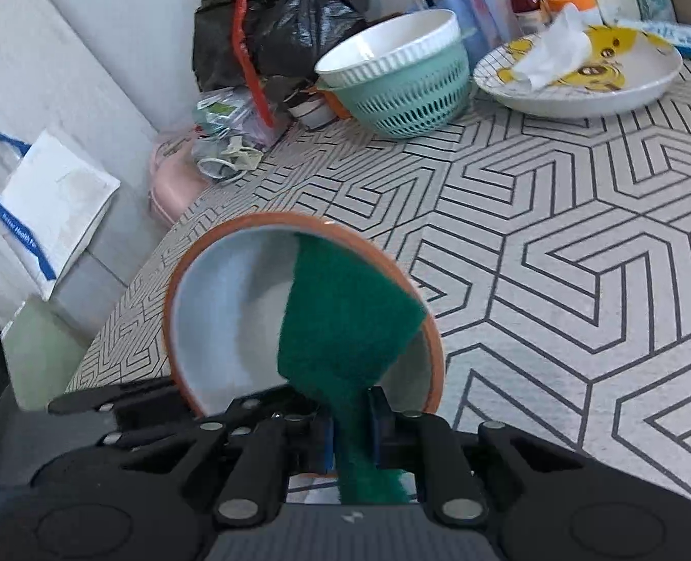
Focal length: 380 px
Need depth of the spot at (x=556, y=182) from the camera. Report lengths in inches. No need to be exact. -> approx. 8 inches
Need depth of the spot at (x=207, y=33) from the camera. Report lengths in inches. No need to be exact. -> approx. 18 inches
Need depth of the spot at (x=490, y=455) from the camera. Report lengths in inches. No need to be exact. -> approx. 3 inches
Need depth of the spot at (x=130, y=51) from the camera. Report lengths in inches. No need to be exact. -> approx. 28 inches
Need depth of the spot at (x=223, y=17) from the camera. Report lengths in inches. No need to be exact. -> approx. 17 inches
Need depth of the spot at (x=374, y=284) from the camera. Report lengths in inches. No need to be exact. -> approx. 5 inches
